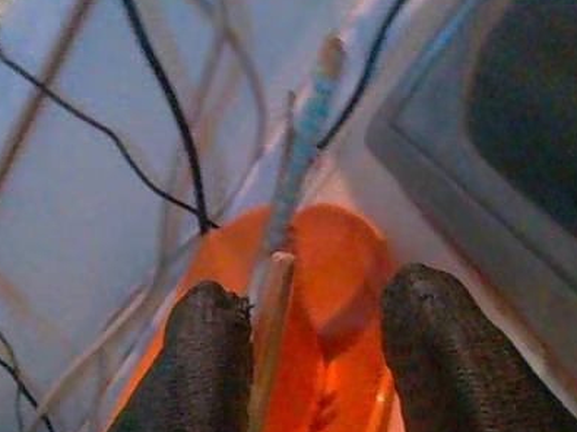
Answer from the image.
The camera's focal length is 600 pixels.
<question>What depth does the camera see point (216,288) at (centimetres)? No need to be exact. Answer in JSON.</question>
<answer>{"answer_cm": 9}</answer>
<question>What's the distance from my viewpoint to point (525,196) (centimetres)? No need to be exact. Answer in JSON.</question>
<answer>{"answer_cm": 22}</answer>
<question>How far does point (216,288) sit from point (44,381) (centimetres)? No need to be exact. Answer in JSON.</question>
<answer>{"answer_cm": 47}</answer>
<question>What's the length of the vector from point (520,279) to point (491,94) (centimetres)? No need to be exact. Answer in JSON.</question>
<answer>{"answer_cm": 13}</answer>
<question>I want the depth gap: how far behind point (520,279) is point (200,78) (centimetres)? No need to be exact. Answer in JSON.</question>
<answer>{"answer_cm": 21}</answer>
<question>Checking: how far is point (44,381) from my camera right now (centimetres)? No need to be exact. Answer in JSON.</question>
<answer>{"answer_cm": 49}</answer>
